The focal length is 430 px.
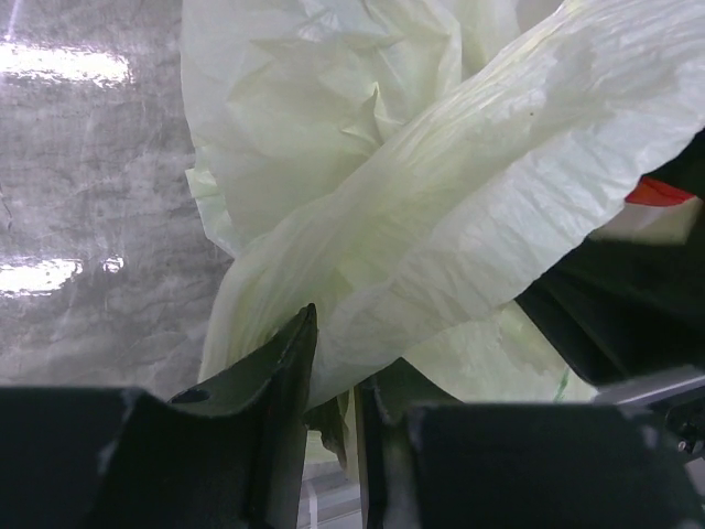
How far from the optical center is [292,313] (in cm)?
15.6

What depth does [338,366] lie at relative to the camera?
10.9cm

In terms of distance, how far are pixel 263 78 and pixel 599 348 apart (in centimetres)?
16.7

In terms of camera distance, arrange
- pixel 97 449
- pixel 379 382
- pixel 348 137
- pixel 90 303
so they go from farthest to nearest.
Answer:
pixel 348 137, pixel 90 303, pixel 379 382, pixel 97 449

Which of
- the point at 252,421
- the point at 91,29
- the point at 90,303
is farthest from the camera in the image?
the point at 90,303

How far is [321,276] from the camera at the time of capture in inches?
6.31

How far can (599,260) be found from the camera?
0.13m

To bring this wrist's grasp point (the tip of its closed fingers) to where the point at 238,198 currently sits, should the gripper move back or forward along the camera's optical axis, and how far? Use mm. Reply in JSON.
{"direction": "forward", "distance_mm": 35}

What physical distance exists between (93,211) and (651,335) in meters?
0.20

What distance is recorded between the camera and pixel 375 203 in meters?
0.17

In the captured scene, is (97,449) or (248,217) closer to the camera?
(97,449)

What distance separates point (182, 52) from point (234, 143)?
38 mm

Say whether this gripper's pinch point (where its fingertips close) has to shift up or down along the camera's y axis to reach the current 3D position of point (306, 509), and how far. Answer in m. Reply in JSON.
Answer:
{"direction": "down", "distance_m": 0.111}

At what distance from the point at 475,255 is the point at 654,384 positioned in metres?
0.07

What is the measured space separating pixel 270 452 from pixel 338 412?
0.06 metres

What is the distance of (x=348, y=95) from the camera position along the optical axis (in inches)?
7.56

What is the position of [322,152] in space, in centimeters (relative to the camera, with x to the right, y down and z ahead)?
(-1.3, -5.1, 19.2)

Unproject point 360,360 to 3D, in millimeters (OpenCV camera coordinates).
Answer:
(2, 23, 106)

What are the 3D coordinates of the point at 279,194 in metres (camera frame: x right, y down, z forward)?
(-0.032, -0.032, 0.190)

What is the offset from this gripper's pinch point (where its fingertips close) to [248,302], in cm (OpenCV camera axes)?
(-3.1, -0.5, 0.7)

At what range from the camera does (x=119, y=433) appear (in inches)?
1.25

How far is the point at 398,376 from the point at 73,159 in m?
0.14

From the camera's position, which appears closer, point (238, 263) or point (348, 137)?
point (238, 263)

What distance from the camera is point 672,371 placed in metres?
0.12

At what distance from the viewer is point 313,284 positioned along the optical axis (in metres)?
0.16

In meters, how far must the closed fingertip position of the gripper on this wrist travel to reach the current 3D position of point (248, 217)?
0.07
